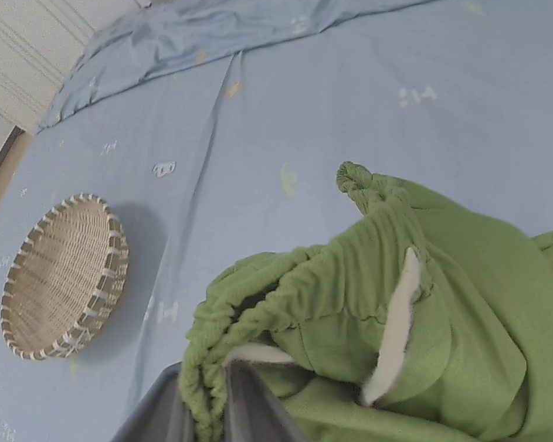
the spot at (180,22) depth value (m): 0.617
less depth (the spot at (301,108) vs the spot at (11,44)): spot at (301,108)
measured depth of the spot at (399,23) (m): 0.444
the spot at (40,173) depth value (m): 0.709
estimated depth of the spot at (444,80) (m): 0.368
the spot at (239,248) depth estimate (m): 0.368
